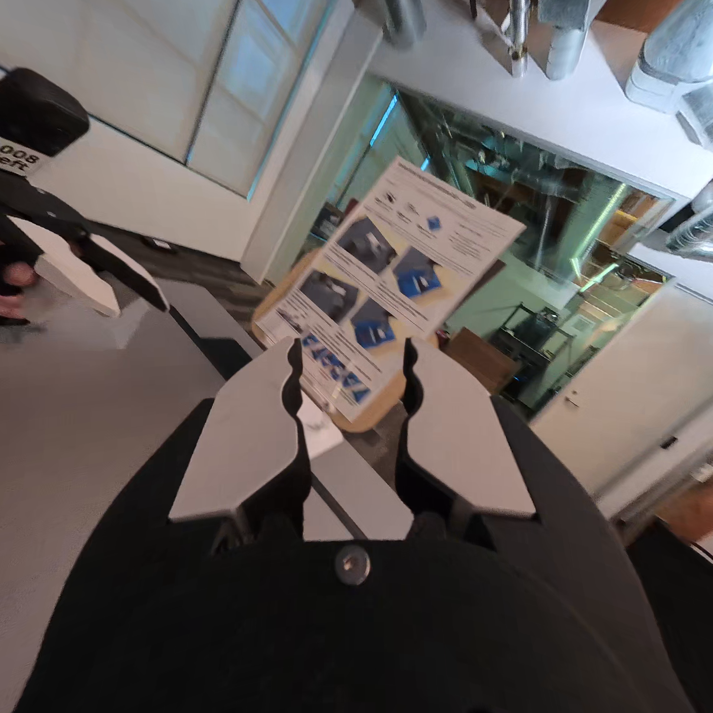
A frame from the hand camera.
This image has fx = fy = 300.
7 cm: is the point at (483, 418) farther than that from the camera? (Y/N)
Y.

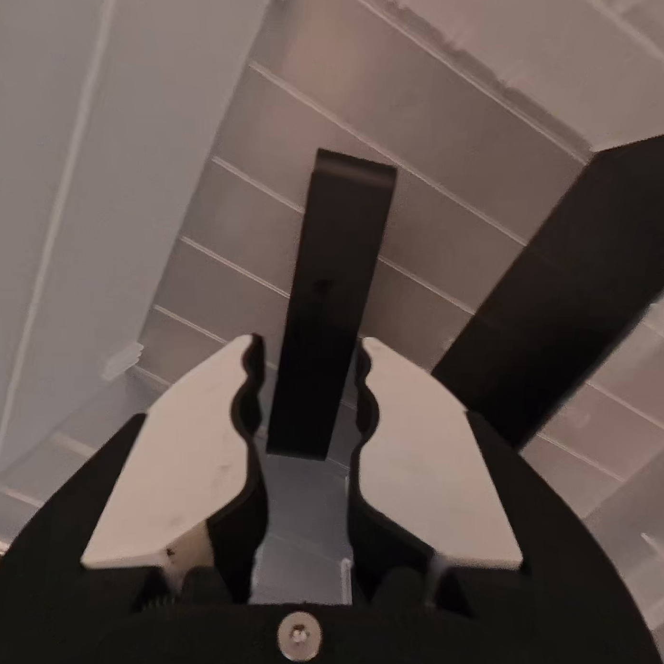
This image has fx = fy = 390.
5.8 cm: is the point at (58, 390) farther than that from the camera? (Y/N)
Y.

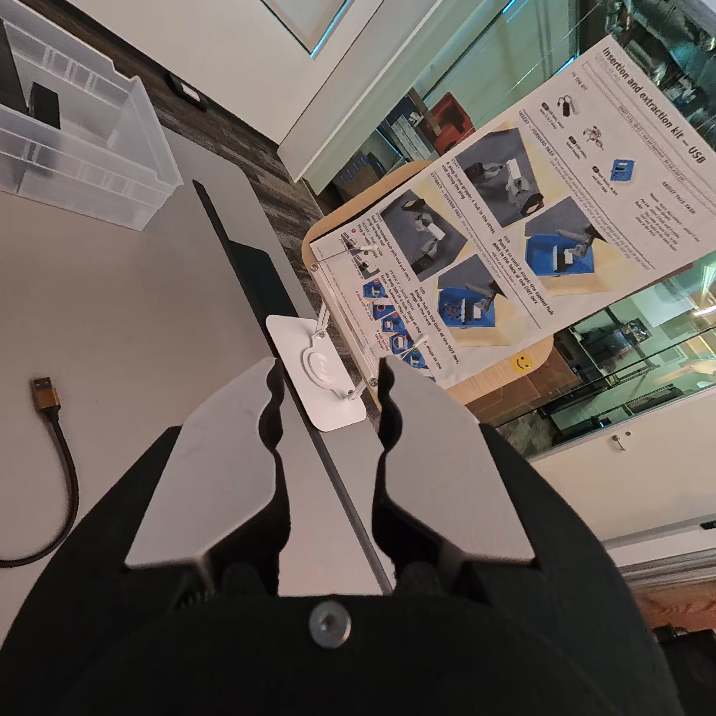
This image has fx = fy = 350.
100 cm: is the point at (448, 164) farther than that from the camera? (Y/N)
N.

